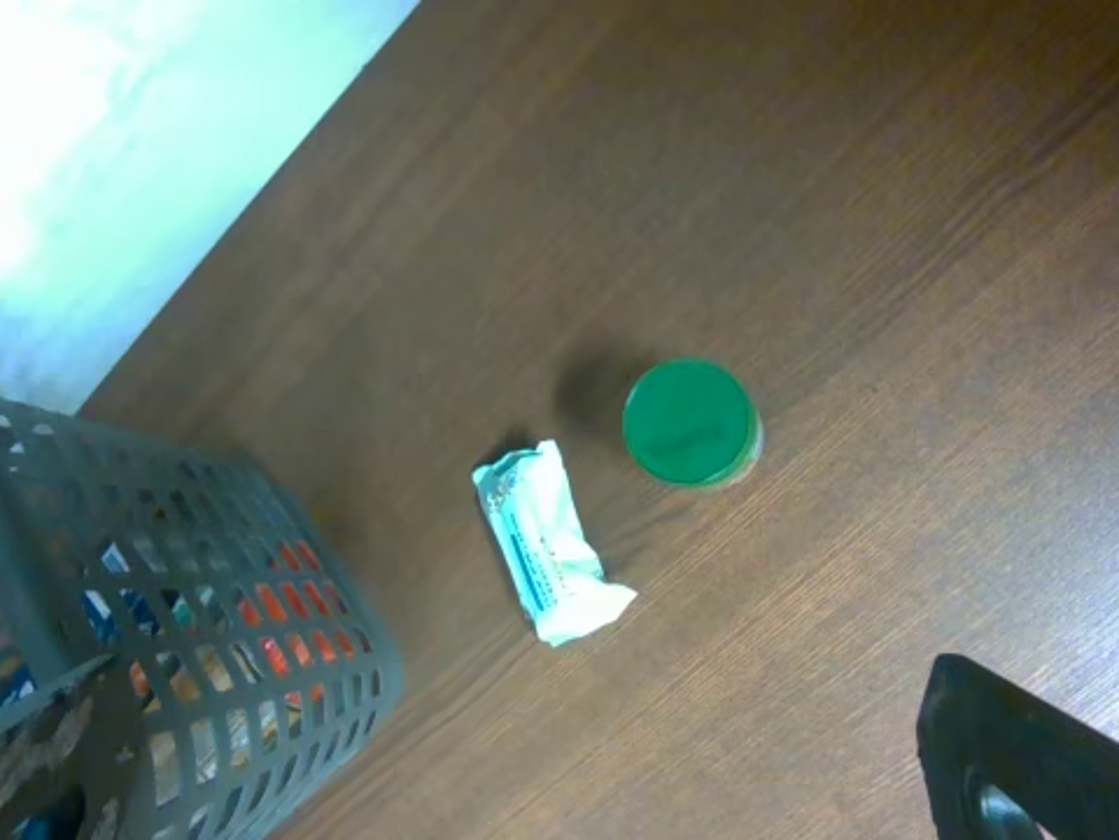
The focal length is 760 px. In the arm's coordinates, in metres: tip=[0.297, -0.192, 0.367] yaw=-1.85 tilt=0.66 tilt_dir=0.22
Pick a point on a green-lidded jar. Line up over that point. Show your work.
Green-lidded jar: pixel (691, 423)
Where the gripper would land: (759, 563)
Error right in the image ≈ -0.025 m
Error up in the image ≈ 0.074 m
Image right, in the arm's axes = (cos(yaw), sin(yaw)) = (cos(-1.85), sin(-1.85)) = (-0.276, -0.961)
Image up, in the arm's axes = (-sin(yaw), cos(yaw)) = (0.961, -0.276)
Move = error right · image right + error up · image up = -0.025 · (-0.276, -0.961) + 0.074 · (0.961, -0.276) = (0.078, 0.004) m
Target = tip + move = (0.297, -0.192) + (0.078, 0.004) = (0.375, -0.188) m
Distance to move = √(0.078² + 0.004²) = 0.078 m
Lined up to begin with (within 0.02 m)? 0.078 ≥ 0.02, so no
